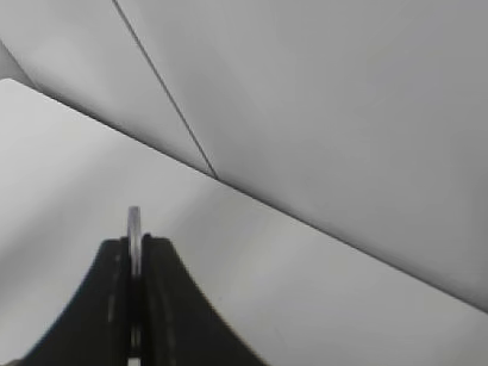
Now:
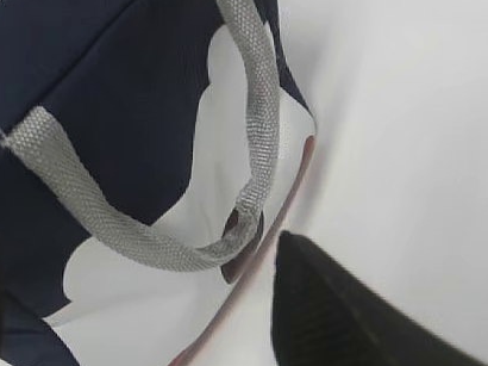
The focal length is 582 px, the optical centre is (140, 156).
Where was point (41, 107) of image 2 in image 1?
out of view
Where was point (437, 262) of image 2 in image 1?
out of view
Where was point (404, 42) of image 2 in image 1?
out of view
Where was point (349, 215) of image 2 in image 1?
out of view
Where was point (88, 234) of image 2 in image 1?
out of view
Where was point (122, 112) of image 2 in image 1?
out of view
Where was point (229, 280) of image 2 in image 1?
out of view
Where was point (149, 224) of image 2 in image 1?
out of view
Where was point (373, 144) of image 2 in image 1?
out of view
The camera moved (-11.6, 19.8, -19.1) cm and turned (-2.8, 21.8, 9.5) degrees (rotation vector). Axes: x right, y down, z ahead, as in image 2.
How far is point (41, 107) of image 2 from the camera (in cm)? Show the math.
Match in image 1: out of view, so can't triangulate
Depth ≈ 20.8 cm
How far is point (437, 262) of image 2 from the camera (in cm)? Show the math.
Match in image 1: out of view, so can't triangulate
Depth ≈ 33.9 cm
